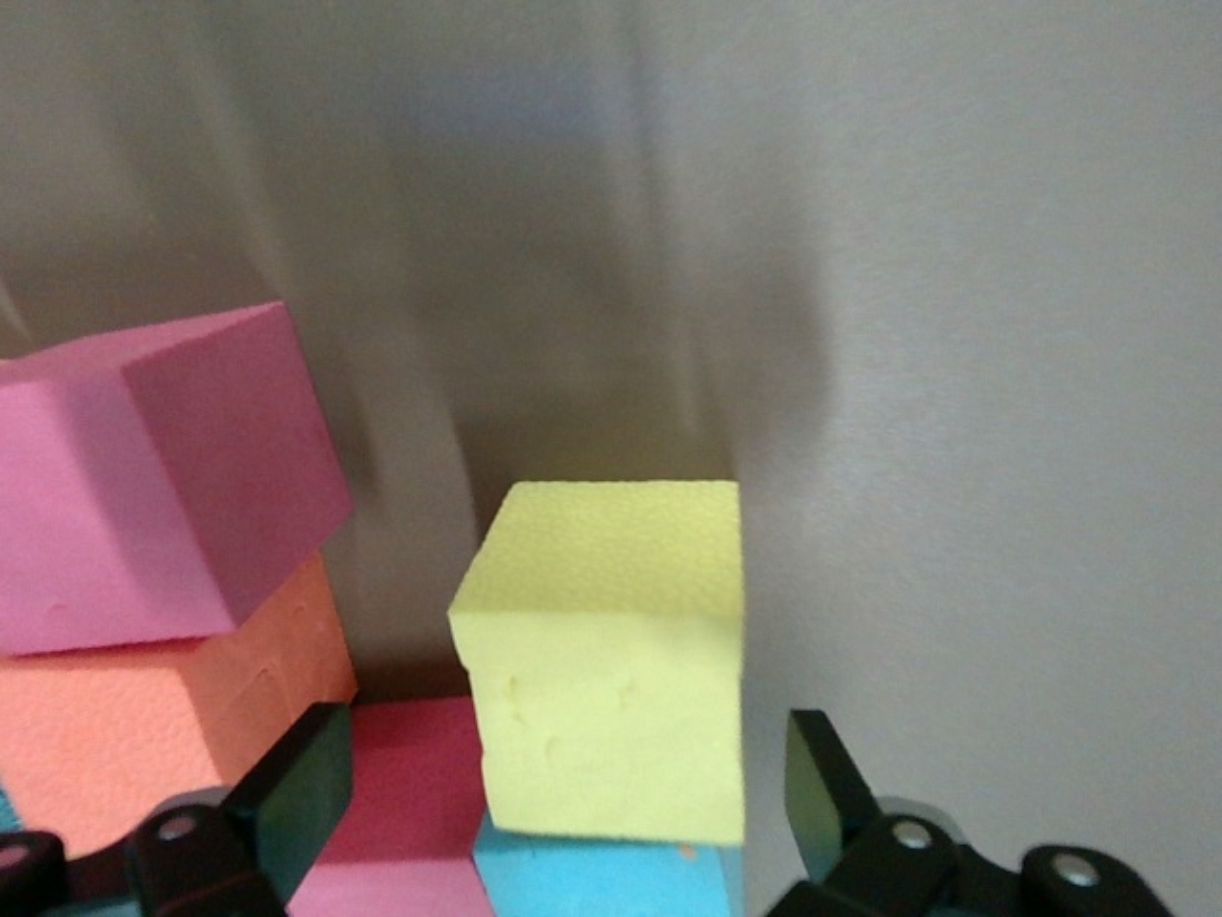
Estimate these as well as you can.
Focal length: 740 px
[request] longest dimension the yellow block
[reply] 8.3 centimetres
[request] Tell me the width of the yellow block in the real world.
[reply] 5.6 centimetres
[request] distance camera the yellow block
[reply] 14.5 centimetres
